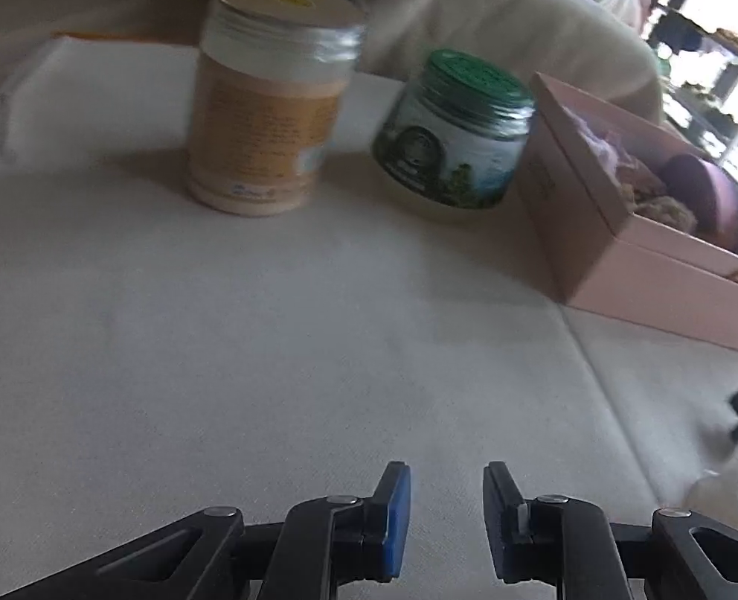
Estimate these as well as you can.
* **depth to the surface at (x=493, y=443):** 21.1 cm.
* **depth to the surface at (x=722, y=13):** 222.3 cm.
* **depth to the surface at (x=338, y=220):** 28.6 cm.
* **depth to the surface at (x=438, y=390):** 22.4 cm.
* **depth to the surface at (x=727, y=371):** 30.6 cm.
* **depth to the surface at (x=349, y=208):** 29.6 cm.
